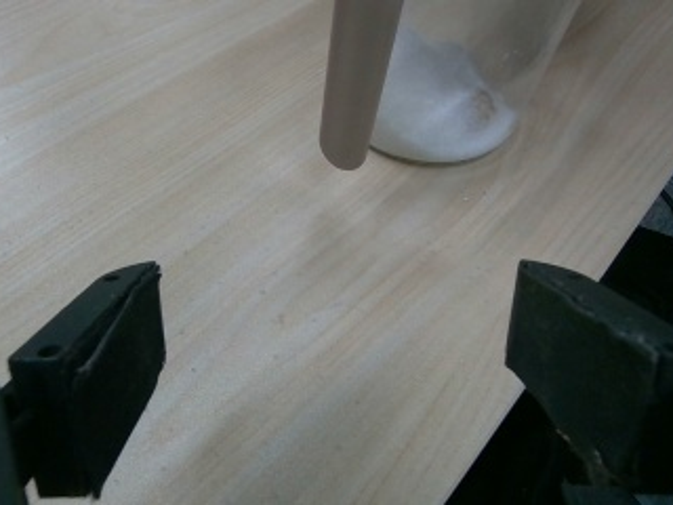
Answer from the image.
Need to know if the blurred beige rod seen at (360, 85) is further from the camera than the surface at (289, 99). No.
